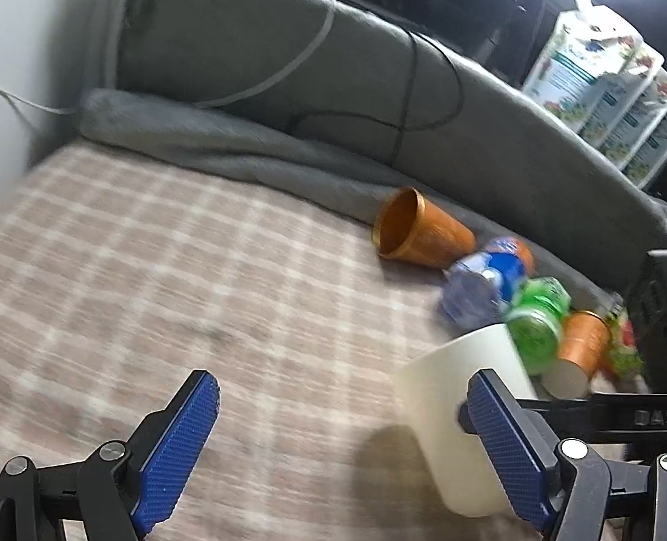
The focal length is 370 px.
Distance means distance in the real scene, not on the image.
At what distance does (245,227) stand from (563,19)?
1.790 feet

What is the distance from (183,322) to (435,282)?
0.820 feet

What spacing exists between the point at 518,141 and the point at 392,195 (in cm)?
16.1

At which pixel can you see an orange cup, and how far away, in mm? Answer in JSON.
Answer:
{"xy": [422, 229], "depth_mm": 327}

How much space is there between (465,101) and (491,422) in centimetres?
34.4

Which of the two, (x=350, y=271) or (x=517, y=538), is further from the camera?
(x=350, y=271)

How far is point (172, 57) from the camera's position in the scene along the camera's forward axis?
321 millimetres

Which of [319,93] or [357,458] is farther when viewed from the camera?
[319,93]

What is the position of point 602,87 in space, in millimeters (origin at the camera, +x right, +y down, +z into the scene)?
(393, -272, 394)

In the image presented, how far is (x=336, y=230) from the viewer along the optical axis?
1.206ft

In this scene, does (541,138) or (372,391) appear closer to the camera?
(372,391)

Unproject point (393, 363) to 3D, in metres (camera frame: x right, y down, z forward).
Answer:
(0.045, 0.071, 0.276)

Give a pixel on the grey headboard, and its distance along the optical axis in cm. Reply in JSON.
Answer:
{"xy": [352, 72], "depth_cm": 33.2}

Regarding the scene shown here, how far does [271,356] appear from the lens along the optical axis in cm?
23.9

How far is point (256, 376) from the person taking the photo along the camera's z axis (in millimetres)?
224

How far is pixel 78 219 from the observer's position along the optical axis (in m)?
0.246

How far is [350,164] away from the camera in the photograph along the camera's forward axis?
14.95 inches

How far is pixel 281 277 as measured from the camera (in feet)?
0.961

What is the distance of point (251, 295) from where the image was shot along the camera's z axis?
0.269 meters
